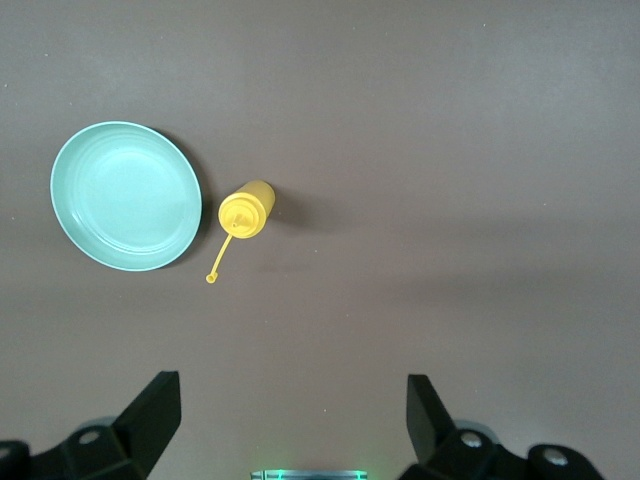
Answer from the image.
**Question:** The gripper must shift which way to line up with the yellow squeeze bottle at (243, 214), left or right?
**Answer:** left

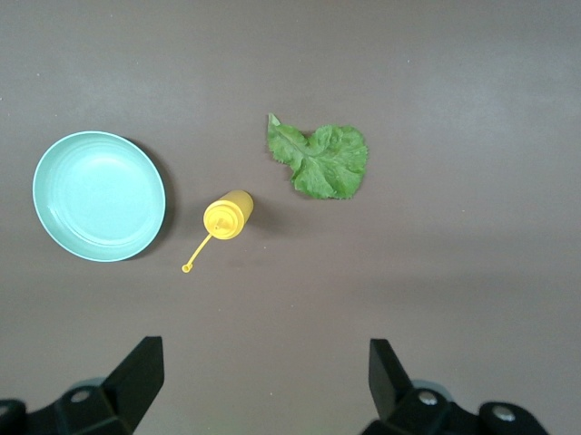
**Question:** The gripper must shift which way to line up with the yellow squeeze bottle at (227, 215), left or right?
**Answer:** left

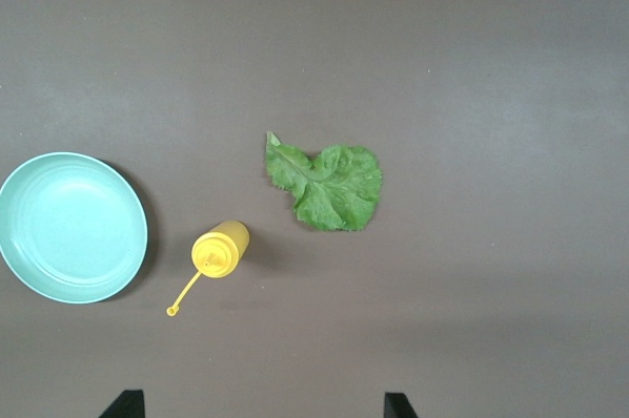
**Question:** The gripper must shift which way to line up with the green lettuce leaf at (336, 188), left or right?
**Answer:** right

